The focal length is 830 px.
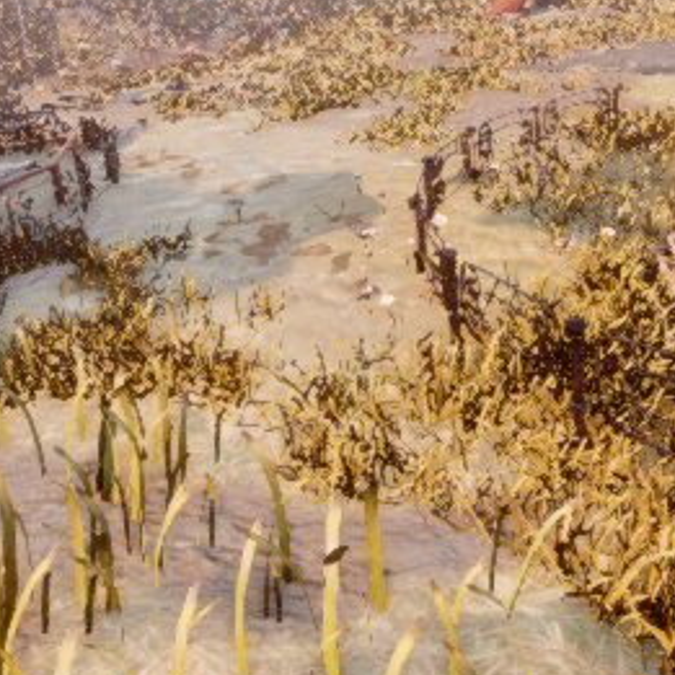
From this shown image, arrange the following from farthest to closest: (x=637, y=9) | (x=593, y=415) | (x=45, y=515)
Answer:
(x=637, y=9) > (x=593, y=415) > (x=45, y=515)

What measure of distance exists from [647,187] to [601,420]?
7.14 meters

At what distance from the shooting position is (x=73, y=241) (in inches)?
500

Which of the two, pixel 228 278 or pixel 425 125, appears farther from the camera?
pixel 425 125

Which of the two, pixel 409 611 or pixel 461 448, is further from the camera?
pixel 461 448

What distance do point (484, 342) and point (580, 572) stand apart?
299 cm

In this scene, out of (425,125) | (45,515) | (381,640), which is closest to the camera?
(381,640)

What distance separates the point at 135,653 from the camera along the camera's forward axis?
519cm

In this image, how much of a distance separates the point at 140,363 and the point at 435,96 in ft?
44.6

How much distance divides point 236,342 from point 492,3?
37.6m

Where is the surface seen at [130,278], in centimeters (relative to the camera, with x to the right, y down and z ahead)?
(-285, -86, 1116)

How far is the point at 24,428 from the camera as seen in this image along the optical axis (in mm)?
8382

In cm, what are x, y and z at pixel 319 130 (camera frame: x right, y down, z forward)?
(-46, -502, 1927)

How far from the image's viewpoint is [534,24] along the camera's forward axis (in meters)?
32.2

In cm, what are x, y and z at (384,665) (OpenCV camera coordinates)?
(22, 173, 504)

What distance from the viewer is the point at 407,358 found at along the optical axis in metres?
8.17

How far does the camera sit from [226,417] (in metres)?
8.27

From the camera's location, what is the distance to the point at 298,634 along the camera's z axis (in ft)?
17.4

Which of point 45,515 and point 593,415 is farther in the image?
point 593,415

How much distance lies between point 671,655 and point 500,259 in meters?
6.53

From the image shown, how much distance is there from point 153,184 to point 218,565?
39.4 feet

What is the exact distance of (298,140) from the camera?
61.2ft

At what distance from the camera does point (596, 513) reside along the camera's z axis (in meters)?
6.78
